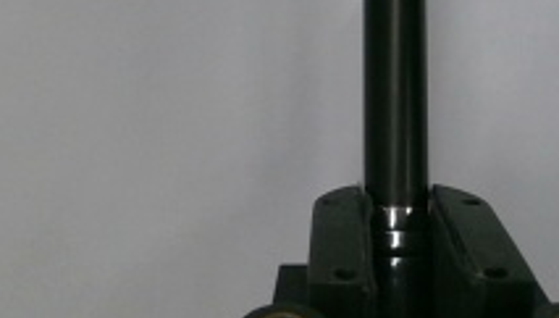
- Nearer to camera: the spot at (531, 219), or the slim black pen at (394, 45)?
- the slim black pen at (394, 45)
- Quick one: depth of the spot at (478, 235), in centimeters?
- 7.8 centimeters
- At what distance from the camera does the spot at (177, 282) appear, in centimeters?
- 13.6 centimeters
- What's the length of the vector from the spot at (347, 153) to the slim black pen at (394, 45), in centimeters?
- 5.0 centimeters
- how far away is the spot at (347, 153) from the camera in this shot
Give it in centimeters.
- 13.6 centimeters
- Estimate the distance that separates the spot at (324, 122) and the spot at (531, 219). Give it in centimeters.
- 5.4 centimeters
